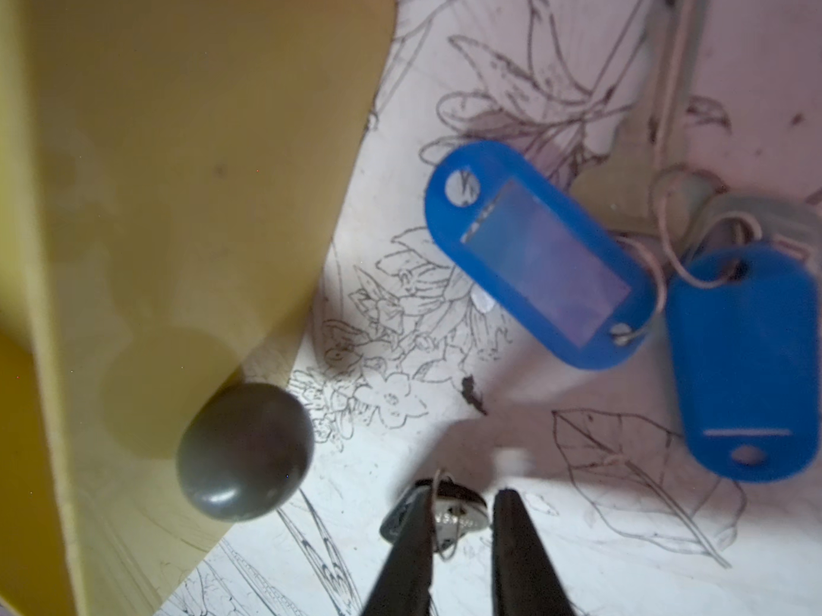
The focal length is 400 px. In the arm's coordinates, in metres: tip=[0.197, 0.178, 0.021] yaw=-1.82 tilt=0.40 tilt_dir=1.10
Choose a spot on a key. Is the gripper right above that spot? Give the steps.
Key: pixel (459, 511)
Where the gripper would land: (490, 465)
Offset right in the image ≈ -0.008 m
Offset up in the image ≈ -0.014 m
Image right, in the arm's axes = (cos(yaw), sin(yaw)) = (cos(-1.82), sin(-1.82)) = (-0.247, -0.969)
Image up, in the arm's axes = (-sin(yaw), cos(yaw)) = (0.969, -0.247)
Move = offset right × image right + offset up × image up = -0.008 × (-0.247, -0.969) + (-0.014) × (0.969, -0.247) = (-0.012, 0.011) m
New position = tip + move = (0.197, 0.178) + (-0.012, 0.011) = (0.185, 0.189) m
Distance to move = √((-0.012)² + 0.011²) = 0.016 m
Lined up (within 0.02 m)? 0.016 < 0.02, so yes
